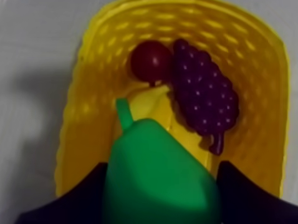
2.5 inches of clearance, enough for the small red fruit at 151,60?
yes
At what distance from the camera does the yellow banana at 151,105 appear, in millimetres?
The camera is 284 millimetres from the yellow banana at 151,105.
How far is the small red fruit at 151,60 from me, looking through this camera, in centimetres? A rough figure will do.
27 centimetres.
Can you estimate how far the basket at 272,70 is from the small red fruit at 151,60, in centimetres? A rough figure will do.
They're about 13 centimetres apart.
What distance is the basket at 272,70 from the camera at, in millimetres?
About 215 millimetres from the camera.
